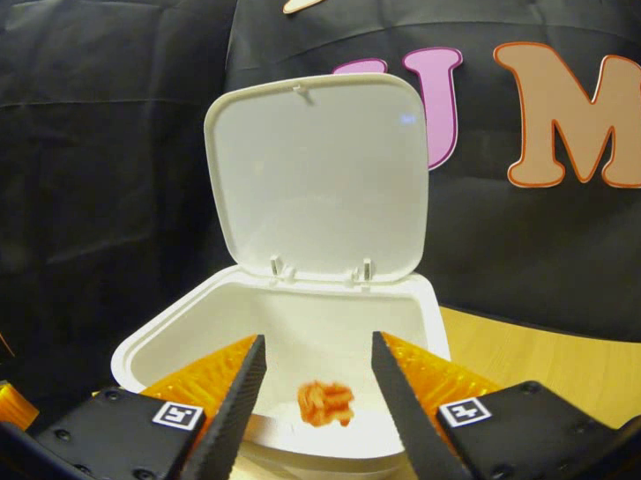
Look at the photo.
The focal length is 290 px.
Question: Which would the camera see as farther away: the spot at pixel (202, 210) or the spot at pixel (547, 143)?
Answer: The spot at pixel (202, 210)

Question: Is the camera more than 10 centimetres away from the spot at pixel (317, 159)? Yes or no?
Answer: Yes

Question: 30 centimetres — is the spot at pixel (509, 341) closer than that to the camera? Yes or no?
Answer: No

